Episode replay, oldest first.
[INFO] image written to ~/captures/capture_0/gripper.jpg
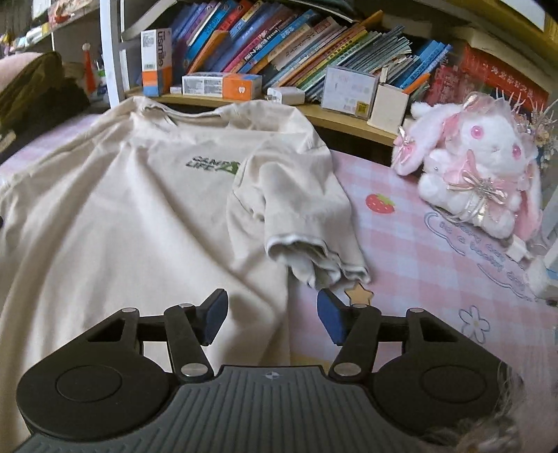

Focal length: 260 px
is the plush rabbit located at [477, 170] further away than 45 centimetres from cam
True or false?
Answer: false
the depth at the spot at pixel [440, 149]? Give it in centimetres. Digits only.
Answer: 26.7
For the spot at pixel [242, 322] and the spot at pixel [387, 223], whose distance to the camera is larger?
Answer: spot at pixel [387, 223]
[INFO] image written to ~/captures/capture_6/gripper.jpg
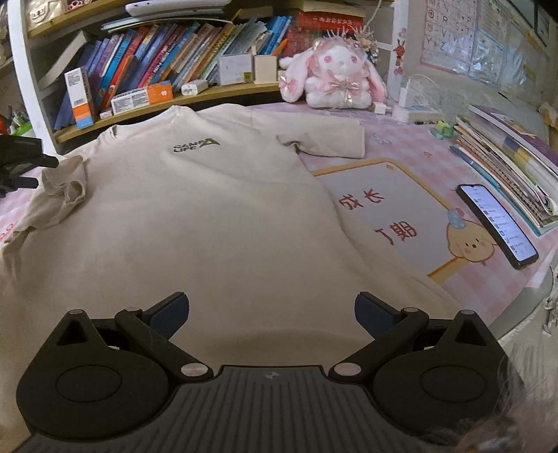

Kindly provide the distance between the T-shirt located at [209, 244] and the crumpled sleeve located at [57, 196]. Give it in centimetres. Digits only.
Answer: 28.6
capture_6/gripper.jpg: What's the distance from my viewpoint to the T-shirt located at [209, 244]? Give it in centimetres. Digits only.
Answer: 25.0
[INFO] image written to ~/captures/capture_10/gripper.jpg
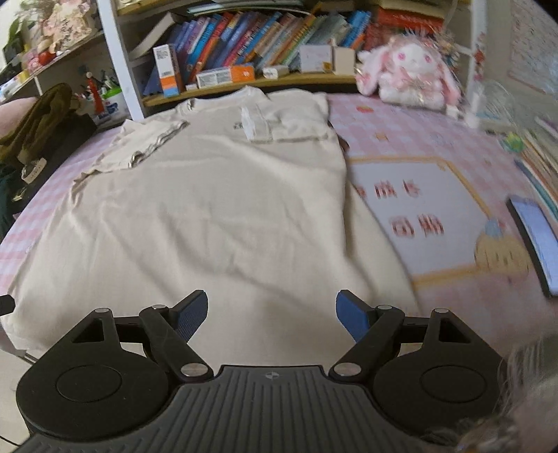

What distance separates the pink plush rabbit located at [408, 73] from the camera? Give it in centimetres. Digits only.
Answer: 42.4
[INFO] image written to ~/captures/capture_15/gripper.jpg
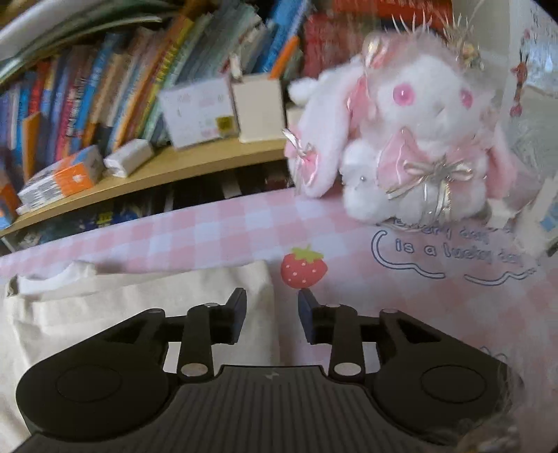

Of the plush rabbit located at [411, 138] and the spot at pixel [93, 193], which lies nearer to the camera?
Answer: plush rabbit located at [411, 138]
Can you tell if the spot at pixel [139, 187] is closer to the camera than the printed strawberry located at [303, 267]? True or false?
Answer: false
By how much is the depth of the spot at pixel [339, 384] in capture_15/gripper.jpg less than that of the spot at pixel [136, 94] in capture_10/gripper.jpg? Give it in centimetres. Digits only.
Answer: 50.0
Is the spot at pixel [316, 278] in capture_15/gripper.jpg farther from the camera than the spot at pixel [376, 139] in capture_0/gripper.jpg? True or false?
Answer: false
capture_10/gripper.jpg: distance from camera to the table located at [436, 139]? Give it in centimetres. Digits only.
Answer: 36.9
